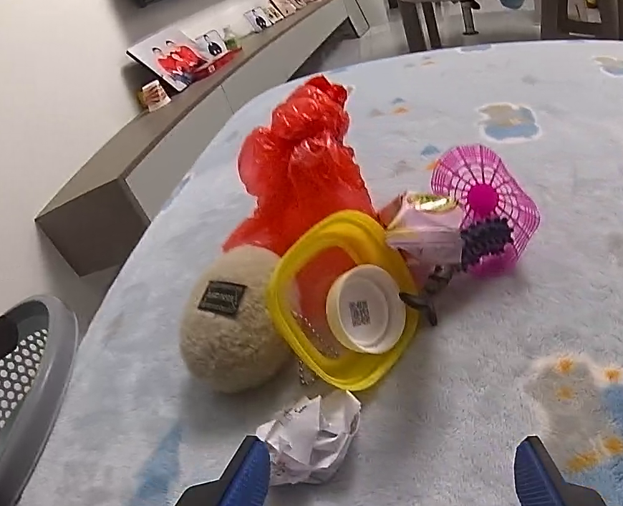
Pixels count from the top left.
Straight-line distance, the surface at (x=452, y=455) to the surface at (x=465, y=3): 136 cm.
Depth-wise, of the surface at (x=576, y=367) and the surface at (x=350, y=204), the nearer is the surface at (x=576, y=367).
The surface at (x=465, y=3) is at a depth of 114 cm.
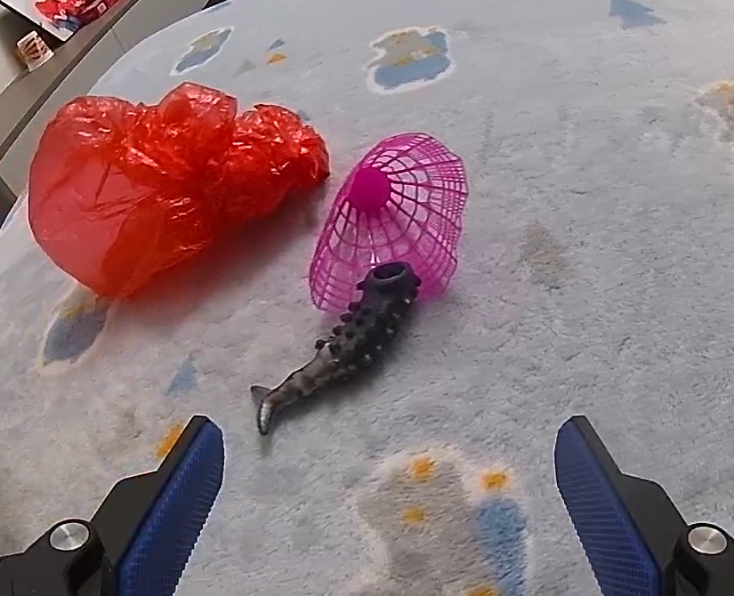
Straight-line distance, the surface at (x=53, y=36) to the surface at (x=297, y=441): 137 cm.
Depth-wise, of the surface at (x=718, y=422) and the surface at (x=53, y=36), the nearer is the surface at (x=718, y=422).
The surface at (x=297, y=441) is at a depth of 18 cm.
